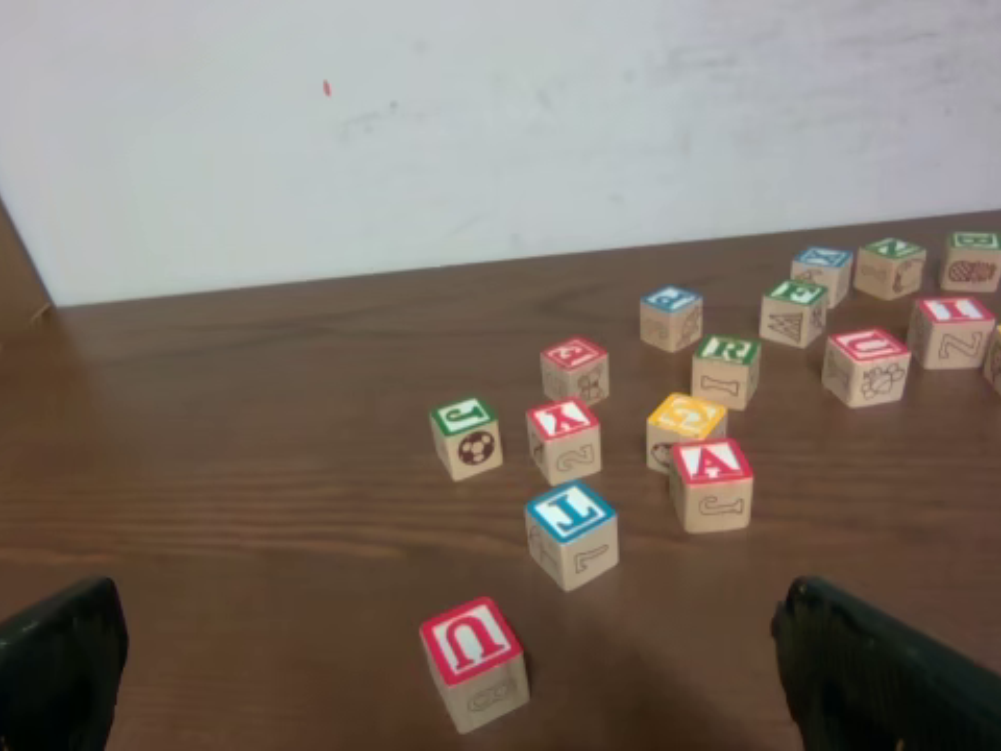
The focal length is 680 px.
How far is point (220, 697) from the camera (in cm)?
27.9
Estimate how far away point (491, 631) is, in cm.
25.0
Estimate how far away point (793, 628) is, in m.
0.092
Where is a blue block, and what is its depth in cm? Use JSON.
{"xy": [572, 533], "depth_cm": 28.4}
